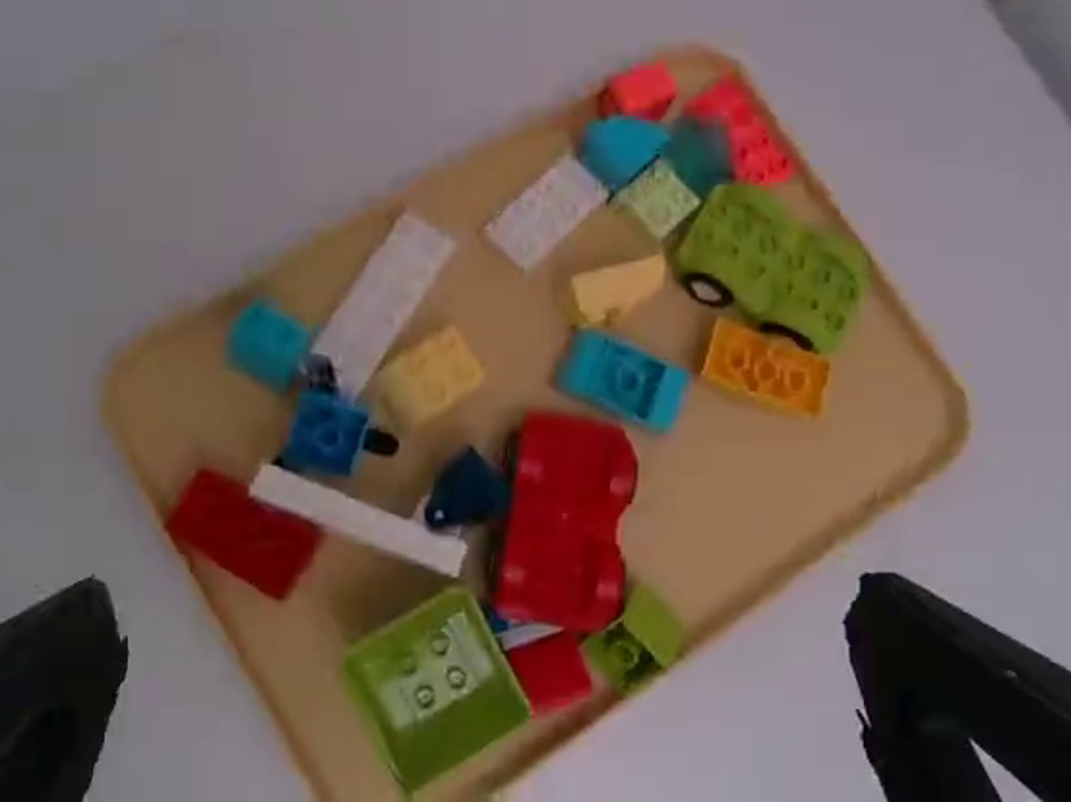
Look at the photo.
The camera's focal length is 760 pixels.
Prompt: If arms enter from the left and right edges of the photo and the nearer arm always does the grasp, should the left arm take the lime-green car near <771, 268>?
Response: No.

Prompt: To make space for a caption beside the lime-green car near <771, 268>, away from the large green block near <434, 684>, should the image be padded on the left or right edge?
Response: Right.

Prompt: To bring the red car near <566, 522> into the middle of the view after focusing on the orange block near <764, 370>, should I tell the operator to pan left or right?
Response: Left.

Prompt: In standard image coordinates, where y grows downward, which of the large green block near <434, 684> or the lime-green car near <771, 268> has the larger y value?
Response: The large green block.

Prompt: A speaker who always confuses left and right asks for 'the left one' of the orange block near <764, 370> and the red car near <566, 522> in this picture. Which do they actually want, the orange block near <764, 370> or the red car near <566, 522>?
Response: The orange block.

Prompt: If you cropped rows off the bottom of the photo one at a time, which of the red car near <566, 522> or the large green block near <434, 684> would disappear first?
Response: The large green block.

